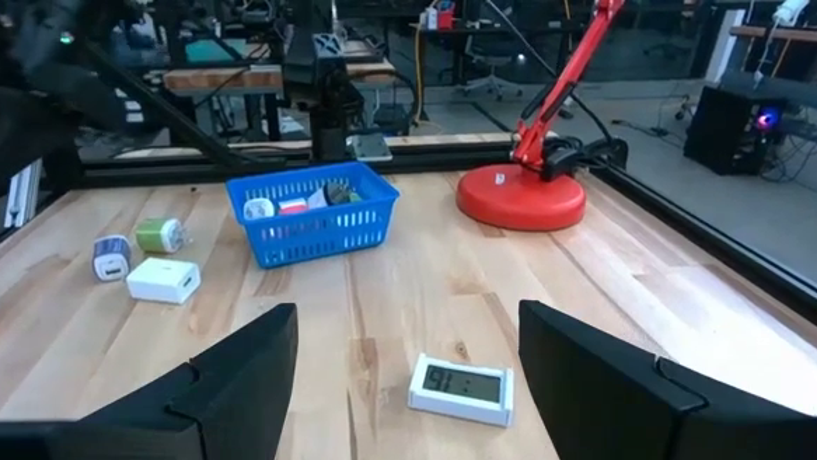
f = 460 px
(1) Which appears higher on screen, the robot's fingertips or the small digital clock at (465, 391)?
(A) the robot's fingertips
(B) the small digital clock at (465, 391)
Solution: A
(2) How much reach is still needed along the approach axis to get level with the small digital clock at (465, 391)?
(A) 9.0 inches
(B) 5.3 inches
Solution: B
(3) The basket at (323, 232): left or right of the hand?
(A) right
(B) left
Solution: B
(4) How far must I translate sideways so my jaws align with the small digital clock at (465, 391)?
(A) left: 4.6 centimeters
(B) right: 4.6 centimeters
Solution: B
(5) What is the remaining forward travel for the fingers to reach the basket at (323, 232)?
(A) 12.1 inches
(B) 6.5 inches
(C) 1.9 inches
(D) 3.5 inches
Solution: A
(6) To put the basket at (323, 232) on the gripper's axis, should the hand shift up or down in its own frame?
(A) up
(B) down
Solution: B
